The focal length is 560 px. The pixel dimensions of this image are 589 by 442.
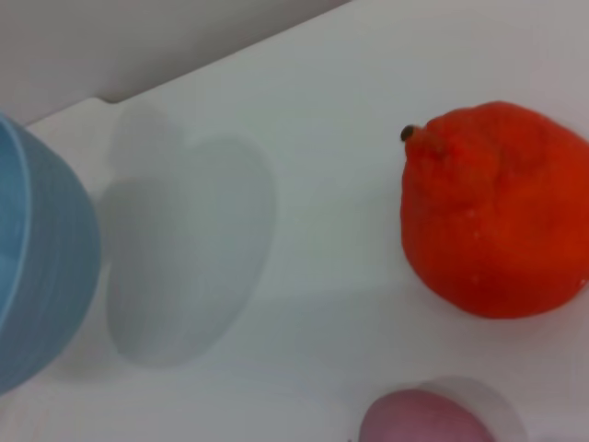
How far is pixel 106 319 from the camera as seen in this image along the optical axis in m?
0.386

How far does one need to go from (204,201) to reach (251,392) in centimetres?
13.8

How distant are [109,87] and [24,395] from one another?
269 millimetres

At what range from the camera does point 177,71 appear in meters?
0.479

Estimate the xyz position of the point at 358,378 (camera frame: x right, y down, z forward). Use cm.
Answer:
(2.8, 7.5, 26.9)

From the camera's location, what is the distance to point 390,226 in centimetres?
29.0

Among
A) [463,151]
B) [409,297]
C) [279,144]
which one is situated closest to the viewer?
[463,151]

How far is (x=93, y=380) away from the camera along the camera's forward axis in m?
0.369

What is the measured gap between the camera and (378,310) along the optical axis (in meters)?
0.276

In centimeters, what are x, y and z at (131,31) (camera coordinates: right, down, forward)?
(-13.4, -15.0, 44.3)

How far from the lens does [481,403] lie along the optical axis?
0.779ft

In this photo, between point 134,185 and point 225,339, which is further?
point 134,185

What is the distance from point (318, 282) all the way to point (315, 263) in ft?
0.037

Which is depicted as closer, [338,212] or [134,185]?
[338,212]

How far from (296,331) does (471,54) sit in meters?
0.176

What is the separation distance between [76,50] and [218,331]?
287 millimetres

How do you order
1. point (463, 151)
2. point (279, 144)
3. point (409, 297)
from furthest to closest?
point (279, 144) > point (409, 297) > point (463, 151)

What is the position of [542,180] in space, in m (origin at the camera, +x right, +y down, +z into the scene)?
(0.084, -0.015, 0.196)

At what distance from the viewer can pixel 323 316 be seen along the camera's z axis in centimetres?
29.2

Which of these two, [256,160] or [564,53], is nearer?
[564,53]

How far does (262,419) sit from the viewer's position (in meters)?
0.290

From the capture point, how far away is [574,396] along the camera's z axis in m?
0.220

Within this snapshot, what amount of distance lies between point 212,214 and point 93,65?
0.210m
